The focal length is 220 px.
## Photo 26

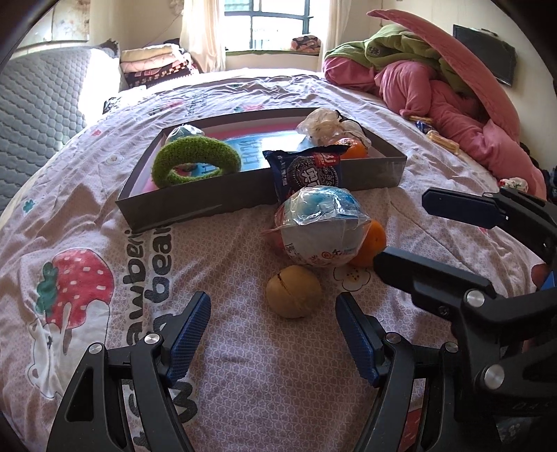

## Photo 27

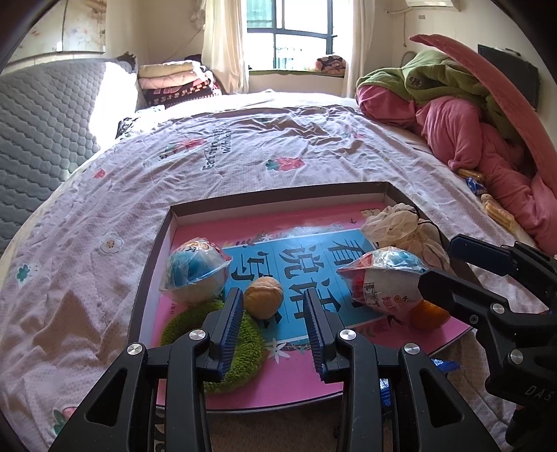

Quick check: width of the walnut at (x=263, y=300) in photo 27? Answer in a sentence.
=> The true width of the walnut at (x=263, y=300) in photo 27 is 27 mm.
